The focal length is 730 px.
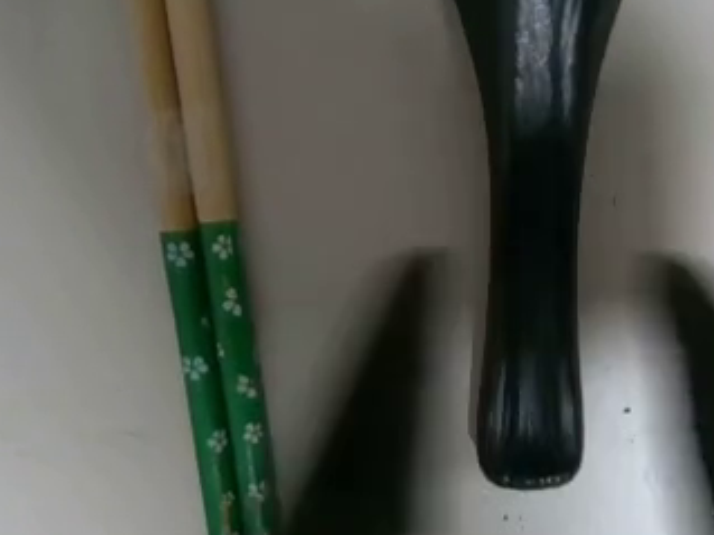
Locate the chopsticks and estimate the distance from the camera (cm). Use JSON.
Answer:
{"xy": [195, 224], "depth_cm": 15.6}

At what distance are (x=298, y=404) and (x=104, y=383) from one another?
0.146ft

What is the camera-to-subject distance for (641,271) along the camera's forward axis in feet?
0.486

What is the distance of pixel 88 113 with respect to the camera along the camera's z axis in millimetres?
162

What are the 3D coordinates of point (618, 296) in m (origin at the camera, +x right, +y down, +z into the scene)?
(0.056, 0.006, 0.150)

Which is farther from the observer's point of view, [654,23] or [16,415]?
[16,415]

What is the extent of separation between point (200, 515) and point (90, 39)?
107 mm

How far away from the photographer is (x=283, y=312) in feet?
0.533

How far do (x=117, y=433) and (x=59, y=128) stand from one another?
68mm

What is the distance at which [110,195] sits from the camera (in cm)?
16.6

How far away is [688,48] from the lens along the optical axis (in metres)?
0.135

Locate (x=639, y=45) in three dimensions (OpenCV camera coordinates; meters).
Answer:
(0.055, -0.044, 0.137)

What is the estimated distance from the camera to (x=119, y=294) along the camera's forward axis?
0.171 metres

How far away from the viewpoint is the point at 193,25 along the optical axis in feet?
0.483

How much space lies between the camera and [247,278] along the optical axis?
16.1cm

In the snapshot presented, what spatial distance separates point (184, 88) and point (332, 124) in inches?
1.11

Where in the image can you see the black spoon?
[531, 155]
